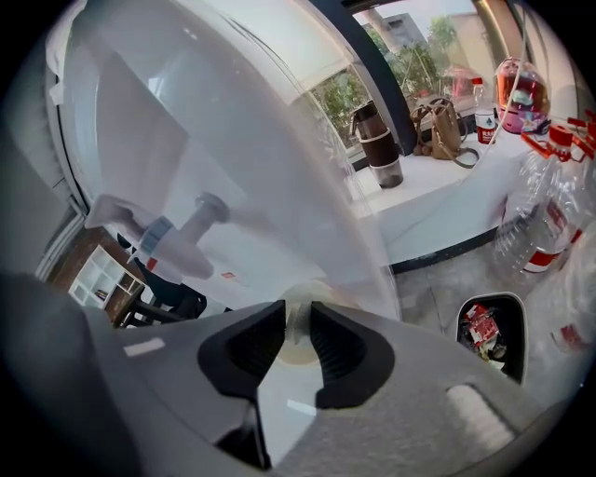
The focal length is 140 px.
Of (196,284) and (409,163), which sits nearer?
(196,284)

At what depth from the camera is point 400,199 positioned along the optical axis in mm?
325

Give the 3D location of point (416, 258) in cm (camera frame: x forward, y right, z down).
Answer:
(46.7, 47.3, 9.1)

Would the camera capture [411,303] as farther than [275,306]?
Yes

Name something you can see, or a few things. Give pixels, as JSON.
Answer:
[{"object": "clear jugs", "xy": [549, 219]}]

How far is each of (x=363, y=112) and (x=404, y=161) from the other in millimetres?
263

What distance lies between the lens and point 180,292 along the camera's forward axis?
0.63m

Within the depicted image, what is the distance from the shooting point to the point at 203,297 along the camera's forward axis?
79.3 cm

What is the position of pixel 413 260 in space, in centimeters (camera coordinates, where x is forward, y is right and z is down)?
(47.6, 46.2, 9.9)

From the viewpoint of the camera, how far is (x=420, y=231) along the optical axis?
36.7cm

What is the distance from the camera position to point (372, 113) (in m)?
0.25

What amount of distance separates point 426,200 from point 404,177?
10.8cm

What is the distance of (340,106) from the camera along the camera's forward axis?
1.772 ft

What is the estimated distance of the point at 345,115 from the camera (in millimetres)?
572

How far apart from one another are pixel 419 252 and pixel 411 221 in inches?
7.13

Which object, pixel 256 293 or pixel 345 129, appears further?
pixel 345 129

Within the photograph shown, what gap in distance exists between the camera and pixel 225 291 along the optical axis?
0.22m

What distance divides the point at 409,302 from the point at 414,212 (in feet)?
1.26
